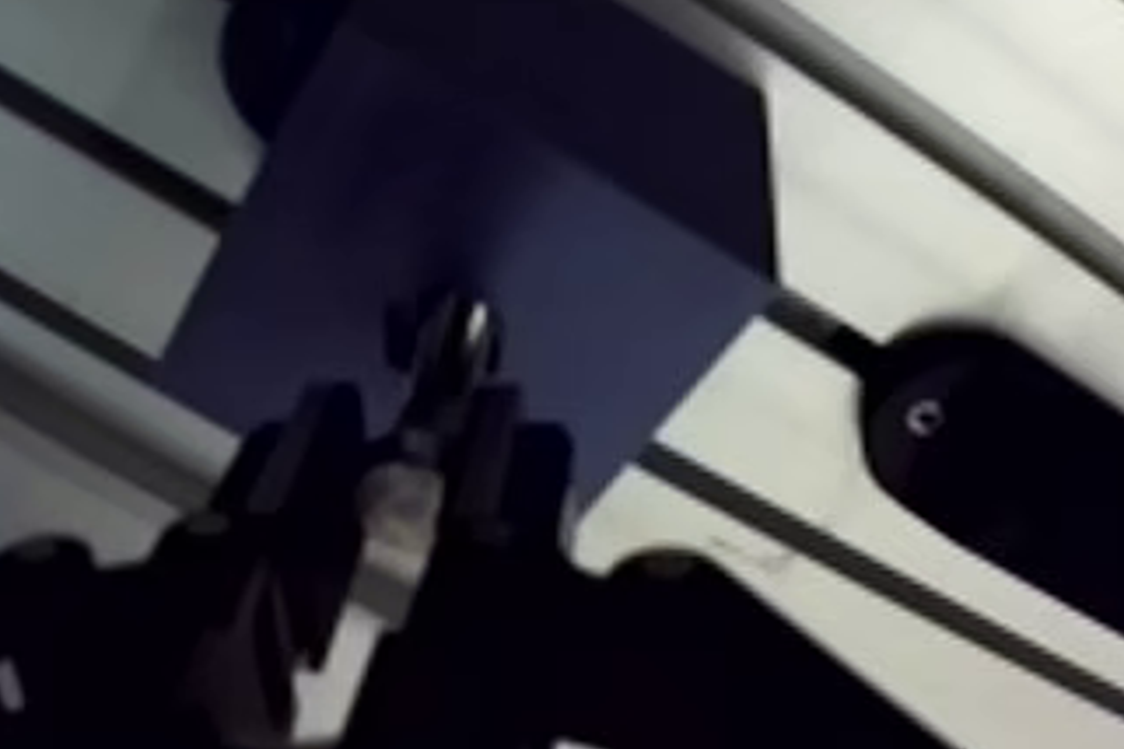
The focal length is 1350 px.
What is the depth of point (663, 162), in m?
0.21
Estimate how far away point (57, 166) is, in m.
0.27
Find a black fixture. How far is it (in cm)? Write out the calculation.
Pixel: (1038, 470)
Opposite edges: (983, 557), (1092, 394)
Size in pixels = √((1092 - 983)² + (557 - 394)²) = 196 px
True size ≈ 4.4 cm
Depth = focal length × true size / size in pixels = 1350 × 4.4 / 196 = 30.3 cm
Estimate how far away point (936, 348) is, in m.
0.28
